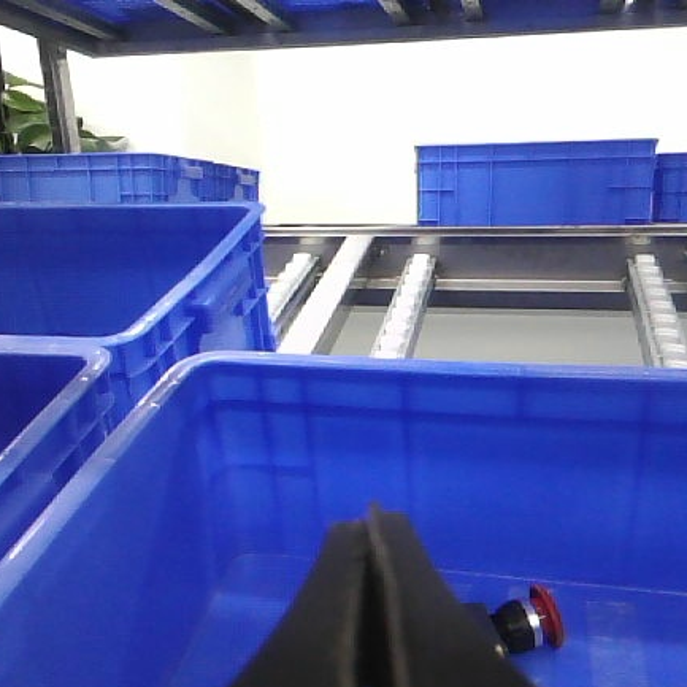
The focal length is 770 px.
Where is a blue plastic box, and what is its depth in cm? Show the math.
Location: (592, 181)
Edges: (420, 185), (653, 181)
Apparent size = sqrt((653 - 420)^2 + (185 - 181)^2) = 233 px
Real size ≈ 36.5 cm
Depth = focal length * real size / apparent size = 770 * 36.5 / 233 = 120.6 cm
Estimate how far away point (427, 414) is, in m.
0.460
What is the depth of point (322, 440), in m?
0.486
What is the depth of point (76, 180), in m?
1.537
